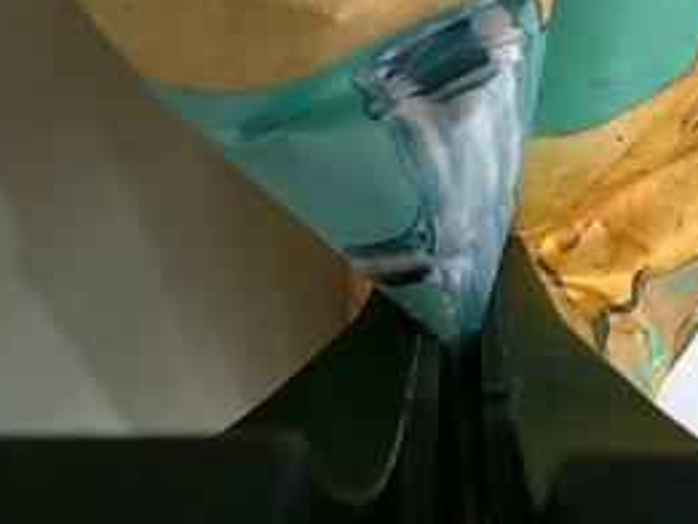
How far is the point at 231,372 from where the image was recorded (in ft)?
0.551

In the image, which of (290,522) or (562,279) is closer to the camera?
(290,522)

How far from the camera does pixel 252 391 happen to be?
17.1 centimetres

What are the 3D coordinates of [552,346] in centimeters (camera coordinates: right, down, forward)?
(2.0, 0.8, 10.2)

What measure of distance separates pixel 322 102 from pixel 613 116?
4.4cm

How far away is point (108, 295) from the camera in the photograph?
151 mm

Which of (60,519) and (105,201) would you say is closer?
(60,519)

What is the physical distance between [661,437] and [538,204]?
0.052 meters

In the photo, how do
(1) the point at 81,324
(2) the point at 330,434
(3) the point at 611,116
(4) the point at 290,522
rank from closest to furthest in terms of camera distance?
1. (4) the point at 290,522
2. (2) the point at 330,434
3. (3) the point at 611,116
4. (1) the point at 81,324

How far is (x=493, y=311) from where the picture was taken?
11.2cm

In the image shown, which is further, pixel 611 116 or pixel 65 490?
pixel 611 116

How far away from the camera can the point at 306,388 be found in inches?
3.70

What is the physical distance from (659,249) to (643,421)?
6.9 cm

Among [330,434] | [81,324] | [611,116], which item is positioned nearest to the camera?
[330,434]

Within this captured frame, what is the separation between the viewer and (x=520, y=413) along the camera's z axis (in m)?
0.086

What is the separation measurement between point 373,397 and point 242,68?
0.100ft

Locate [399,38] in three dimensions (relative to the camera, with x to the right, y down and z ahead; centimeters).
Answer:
(0.5, -2.0, 9.1)

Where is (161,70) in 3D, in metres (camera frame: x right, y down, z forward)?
(-0.016, -0.017, 0.094)

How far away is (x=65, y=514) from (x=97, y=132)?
0.118m

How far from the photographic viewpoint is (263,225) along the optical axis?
0.561ft

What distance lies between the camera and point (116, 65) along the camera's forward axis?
5.87 inches

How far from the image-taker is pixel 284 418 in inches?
3.43

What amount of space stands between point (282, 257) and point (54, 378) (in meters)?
0.043
